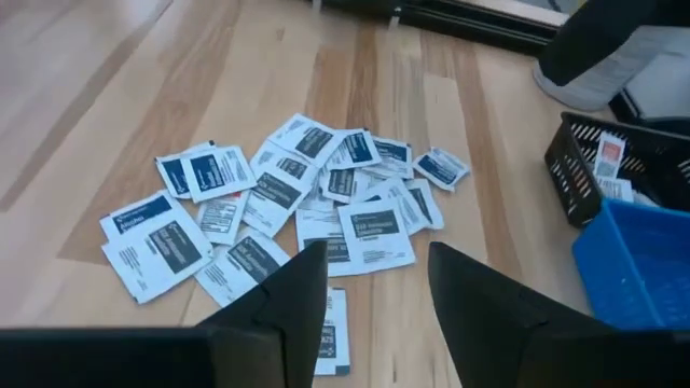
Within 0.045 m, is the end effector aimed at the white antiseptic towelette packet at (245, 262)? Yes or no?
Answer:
No
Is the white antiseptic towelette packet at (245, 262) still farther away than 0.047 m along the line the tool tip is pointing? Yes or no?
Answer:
Yes
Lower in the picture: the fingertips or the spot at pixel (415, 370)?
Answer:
The spot at pixel (415, 370)
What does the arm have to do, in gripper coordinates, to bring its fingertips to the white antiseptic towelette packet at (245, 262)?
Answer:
Left 0.081 m; down 0.075 m; forward 0.118 m
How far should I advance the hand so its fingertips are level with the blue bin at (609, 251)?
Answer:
0.137 m
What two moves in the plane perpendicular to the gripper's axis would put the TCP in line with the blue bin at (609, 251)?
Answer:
Right 0.191 m; down 0.078 m
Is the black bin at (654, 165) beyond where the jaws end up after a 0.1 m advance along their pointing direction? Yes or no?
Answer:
Yes
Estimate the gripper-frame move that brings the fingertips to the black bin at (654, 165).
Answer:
Right 0.329 m; down 0.048 m; forward 0.273 m
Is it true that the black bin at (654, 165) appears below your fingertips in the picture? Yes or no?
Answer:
No
